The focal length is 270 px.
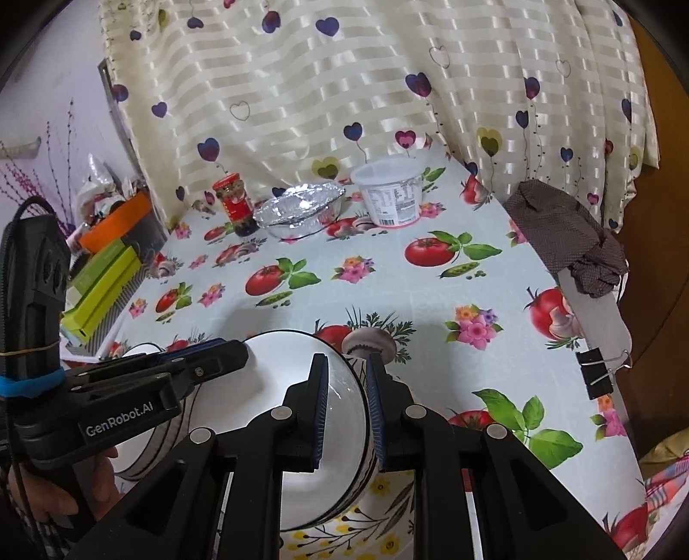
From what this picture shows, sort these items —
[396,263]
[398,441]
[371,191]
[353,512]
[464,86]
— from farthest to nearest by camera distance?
[464,86], [371,191], [396,263], [353,512], [398,441]

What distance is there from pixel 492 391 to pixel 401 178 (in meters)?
0.292

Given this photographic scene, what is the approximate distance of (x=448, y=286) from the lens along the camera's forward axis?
288 mm

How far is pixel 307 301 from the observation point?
0.336 meters

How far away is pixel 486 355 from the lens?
8.30 inches

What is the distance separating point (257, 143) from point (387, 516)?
0.702 metres

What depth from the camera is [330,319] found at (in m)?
0.301

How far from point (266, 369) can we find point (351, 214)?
387 mm

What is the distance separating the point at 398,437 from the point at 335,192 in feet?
1.643

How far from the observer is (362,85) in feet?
1.550

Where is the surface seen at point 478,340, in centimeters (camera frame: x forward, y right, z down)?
(22.5, 12.8, 5.6)

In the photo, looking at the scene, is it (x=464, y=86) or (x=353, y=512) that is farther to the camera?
(x=464, y=86)

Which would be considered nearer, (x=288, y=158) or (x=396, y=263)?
(x=396, y=263)

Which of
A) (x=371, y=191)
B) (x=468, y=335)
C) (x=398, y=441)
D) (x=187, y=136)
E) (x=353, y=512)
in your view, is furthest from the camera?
(x=187, y=136)

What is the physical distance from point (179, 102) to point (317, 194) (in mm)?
469

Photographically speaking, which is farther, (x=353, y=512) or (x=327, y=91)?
(x=327, y=91)

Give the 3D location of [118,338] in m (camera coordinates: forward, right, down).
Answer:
(0.410, -0.491, 0.120)

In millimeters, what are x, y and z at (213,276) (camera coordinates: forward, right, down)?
(461, -248, -9)

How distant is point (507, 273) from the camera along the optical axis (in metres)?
0.276

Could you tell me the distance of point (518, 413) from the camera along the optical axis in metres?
0.160

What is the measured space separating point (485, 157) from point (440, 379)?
580 millimetres

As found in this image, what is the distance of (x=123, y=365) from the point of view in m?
0.118

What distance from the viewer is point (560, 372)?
16.9 cm
